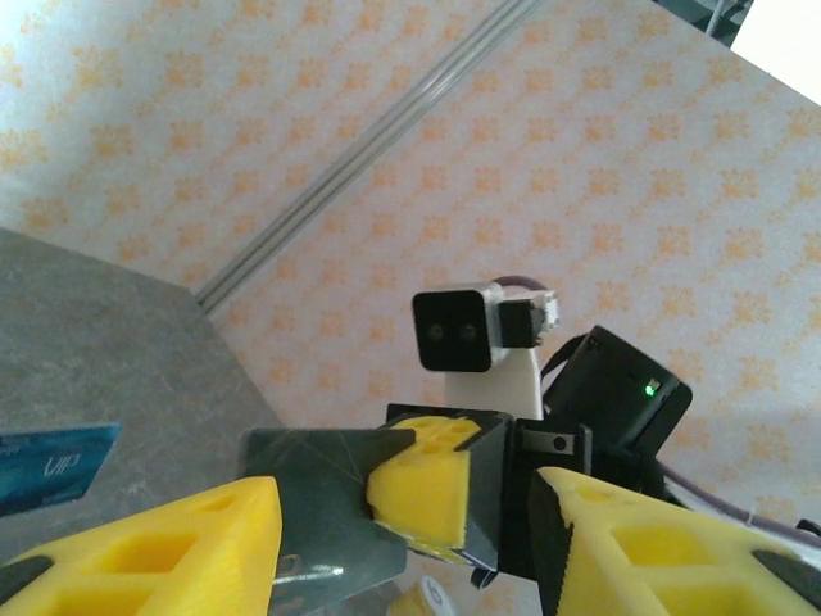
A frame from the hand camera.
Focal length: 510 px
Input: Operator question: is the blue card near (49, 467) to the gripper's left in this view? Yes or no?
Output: Yes.
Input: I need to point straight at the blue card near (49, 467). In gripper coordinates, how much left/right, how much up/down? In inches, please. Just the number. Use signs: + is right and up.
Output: [-8.2, -5.3]
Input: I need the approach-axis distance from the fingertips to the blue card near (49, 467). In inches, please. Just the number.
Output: 5.8
